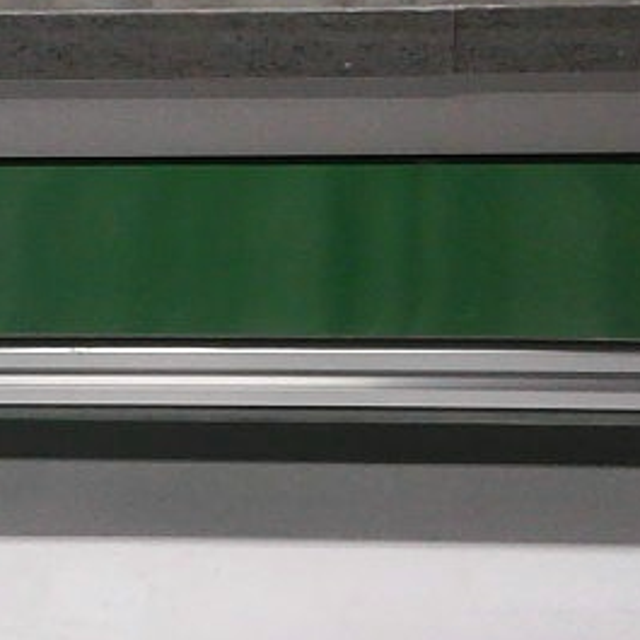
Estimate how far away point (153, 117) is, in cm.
69.2
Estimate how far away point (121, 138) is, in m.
0.697
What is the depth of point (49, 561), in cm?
36.8
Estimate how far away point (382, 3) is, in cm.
64.1
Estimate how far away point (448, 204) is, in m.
0.453
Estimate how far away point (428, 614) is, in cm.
34.5
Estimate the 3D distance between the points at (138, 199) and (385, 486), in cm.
14.7
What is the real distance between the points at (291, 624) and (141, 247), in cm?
14.4
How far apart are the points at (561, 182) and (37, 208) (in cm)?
20.3
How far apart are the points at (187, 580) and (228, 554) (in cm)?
1.8
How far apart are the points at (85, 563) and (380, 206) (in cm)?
17.3
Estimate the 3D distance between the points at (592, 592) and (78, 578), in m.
0.154
